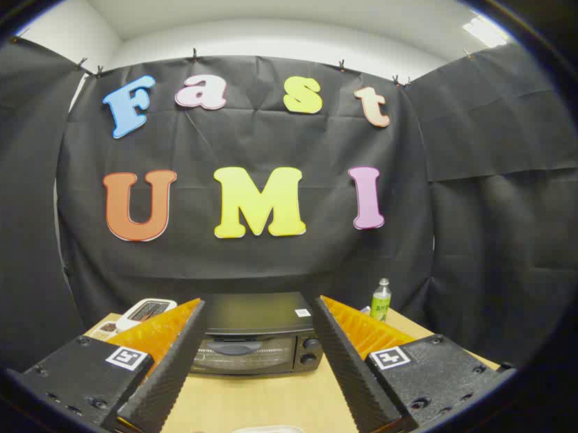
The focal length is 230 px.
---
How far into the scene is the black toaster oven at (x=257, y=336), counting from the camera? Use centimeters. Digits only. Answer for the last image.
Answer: 37.0
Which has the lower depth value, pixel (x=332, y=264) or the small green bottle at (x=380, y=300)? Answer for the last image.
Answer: small green bottle at (x=380, y=300)
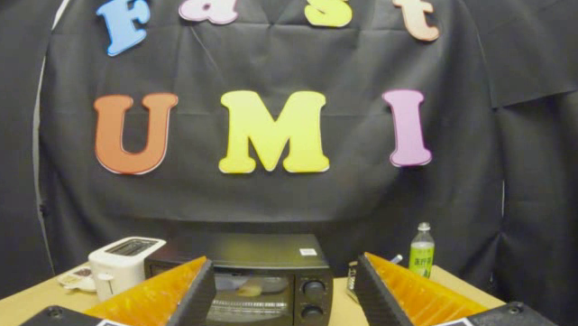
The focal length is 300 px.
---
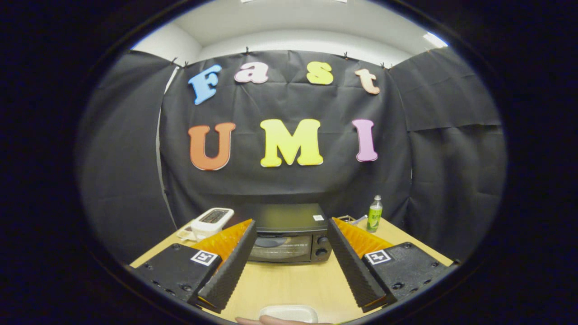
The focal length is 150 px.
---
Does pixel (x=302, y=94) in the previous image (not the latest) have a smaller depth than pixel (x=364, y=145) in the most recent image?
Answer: no
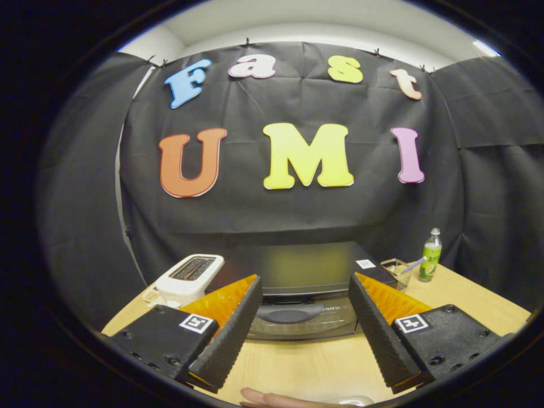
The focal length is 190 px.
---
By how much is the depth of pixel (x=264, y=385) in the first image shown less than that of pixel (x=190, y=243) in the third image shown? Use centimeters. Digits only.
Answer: 6.6
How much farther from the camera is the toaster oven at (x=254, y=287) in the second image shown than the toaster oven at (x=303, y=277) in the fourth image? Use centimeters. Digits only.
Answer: 15.2
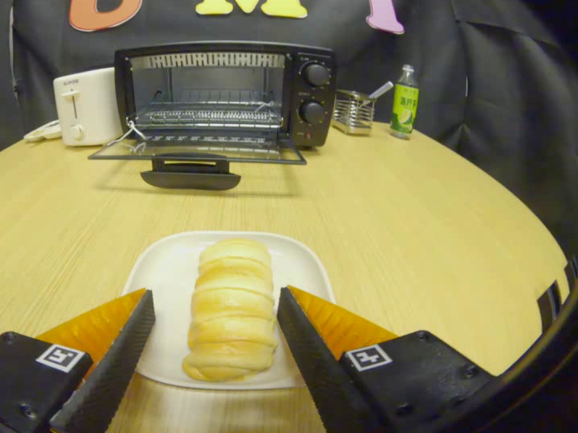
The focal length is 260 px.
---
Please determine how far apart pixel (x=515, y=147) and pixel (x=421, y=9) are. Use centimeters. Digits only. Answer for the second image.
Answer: 75.8
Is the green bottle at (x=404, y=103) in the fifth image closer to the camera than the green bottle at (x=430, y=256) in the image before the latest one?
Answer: no
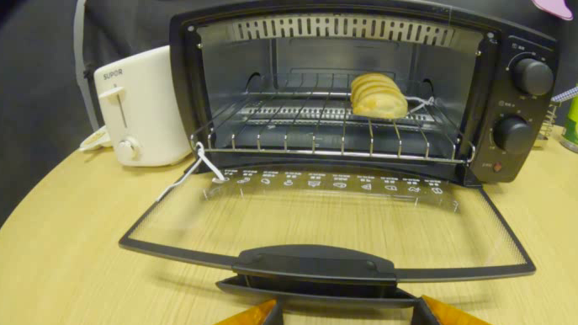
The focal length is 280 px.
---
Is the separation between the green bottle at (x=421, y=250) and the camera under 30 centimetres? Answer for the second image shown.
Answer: no
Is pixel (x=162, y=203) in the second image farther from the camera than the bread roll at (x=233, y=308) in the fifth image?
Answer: yes
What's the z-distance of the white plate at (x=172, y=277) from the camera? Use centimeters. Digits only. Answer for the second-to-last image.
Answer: 16.9
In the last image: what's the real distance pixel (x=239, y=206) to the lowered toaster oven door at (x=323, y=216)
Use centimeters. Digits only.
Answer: 7.6
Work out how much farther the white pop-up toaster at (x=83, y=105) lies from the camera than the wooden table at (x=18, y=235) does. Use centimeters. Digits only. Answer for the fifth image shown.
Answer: 14.0
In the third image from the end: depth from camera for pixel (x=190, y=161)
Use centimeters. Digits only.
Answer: 65.7
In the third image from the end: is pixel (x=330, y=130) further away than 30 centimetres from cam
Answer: yes
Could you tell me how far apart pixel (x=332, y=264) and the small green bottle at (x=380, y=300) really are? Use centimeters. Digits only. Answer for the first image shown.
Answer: 28.3
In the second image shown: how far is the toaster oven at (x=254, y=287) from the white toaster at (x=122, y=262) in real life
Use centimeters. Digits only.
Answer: 24.8
